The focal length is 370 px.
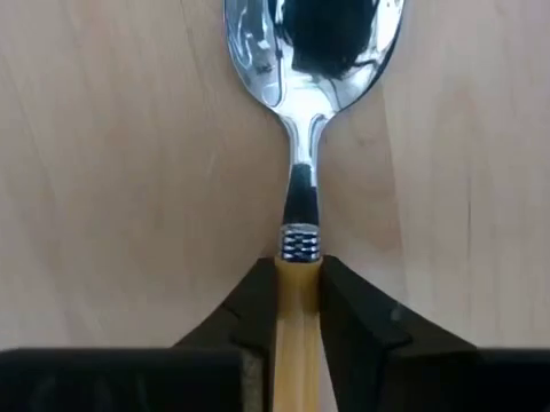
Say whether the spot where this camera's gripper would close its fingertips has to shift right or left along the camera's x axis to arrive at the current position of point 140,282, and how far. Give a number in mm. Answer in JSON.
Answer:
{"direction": "left", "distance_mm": 39}

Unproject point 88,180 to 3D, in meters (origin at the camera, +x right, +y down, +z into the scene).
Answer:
(-0.043, -0.006, 0.083)

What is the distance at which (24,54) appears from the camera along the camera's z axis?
75 millimetres

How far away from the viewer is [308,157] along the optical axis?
0.088 metres

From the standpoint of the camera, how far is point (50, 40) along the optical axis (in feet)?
0.245

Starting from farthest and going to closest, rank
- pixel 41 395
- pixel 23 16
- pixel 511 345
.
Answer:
pixel 511 345 → pixel 23 16 → pixel 41 395

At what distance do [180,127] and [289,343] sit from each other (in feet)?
0.195

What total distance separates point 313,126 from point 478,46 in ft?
0.139

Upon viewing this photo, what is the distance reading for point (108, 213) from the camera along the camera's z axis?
85 millimetres

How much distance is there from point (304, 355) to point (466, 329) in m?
0.049

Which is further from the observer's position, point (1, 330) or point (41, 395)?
point (1, 330)

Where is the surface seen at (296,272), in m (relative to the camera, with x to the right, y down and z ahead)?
(0.005, 0.016, 0.091)

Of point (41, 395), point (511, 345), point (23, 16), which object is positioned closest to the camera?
point (41, 395)

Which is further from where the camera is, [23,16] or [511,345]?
[511,345]

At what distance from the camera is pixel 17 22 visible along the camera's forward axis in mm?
73

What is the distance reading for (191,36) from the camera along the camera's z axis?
0.078m

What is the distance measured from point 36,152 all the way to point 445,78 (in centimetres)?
9.5

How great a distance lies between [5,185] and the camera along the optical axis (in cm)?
8.1

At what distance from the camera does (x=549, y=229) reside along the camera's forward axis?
0.335 feet

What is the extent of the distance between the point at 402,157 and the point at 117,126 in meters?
0.067

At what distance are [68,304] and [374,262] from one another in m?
0.078

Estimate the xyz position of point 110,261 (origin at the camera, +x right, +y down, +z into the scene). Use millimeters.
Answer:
(-40, 14, 88)

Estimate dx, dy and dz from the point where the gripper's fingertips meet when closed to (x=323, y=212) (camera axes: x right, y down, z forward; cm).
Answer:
(0.6, -1.7, -1.7)

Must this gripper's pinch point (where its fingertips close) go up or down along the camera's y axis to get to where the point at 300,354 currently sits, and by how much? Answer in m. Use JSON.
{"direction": "down", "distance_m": 0.019}

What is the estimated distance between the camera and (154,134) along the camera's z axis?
0.082 m

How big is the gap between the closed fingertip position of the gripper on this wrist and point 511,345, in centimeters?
6.7
